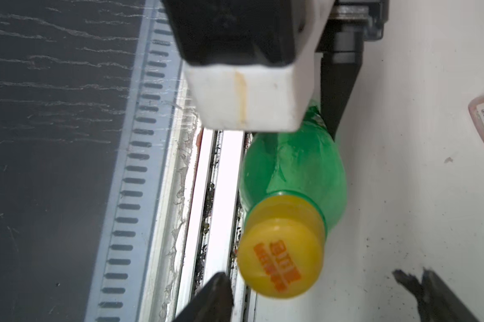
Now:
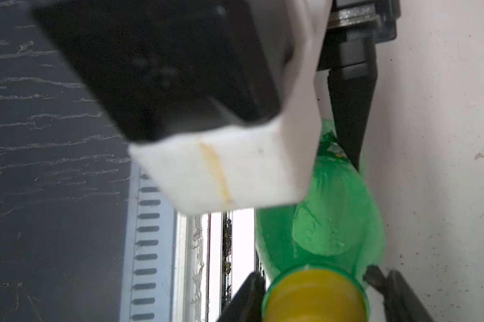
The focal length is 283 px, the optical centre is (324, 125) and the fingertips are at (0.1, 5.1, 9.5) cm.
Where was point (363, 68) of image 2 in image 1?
[351, 56]
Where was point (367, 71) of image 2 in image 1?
[354, 59]
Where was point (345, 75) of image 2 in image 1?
[335, 59]
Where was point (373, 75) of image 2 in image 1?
[358, 63]
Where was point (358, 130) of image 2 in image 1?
[339, 105]
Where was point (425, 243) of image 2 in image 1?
[391, 231]
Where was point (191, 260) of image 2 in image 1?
[172, 215]
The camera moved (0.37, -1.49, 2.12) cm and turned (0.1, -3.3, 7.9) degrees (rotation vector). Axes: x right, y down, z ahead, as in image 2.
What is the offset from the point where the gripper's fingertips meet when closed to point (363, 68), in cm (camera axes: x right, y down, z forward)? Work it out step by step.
Match in image 1: (351, 56)
Lens distortion: small, but non-square pixels can throw off triangulation
Depth ≈ 11.5 cm
Right of the camera = (x - centre x) · depth / focal length = (363 - 324) · 11.5 / 283 = 1.6 cm
Down from the camera = (y - centre y) · depth / focal length = (68 - 125) · 11.5 / 283 = -2.3 cm
From the fingertips = (right, down, depth) - fingertips = (1.6, -2.3, 11.5) - (0.1, 5.1, 9.5) = (1.5, -7.4, 2.0) cm
Is that point where the fingertips would close? no
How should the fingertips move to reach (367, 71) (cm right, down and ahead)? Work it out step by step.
Match in image 1: (354, 59)
Lens distortion: small, but non-square pixels can throw off triangulation
Depth ≈ 11.5 cm
Right of the camera = (x - centre x) · depth / focal length = (367 - 324) · 11.5 / 283 = 1.7 cm
Down from the camera = (y - centre y) · depth / focal length = (71 - 125) · 11.5 / 283 = -2.2 cm
From the fingertips = (right, down, depth) - fingertips = (1.7, -2.2, 11.5) - (0.1, 5.1, 9.5) = (1.6, -7.3, 2.0) cm
Is that point where the fingertips would close? no
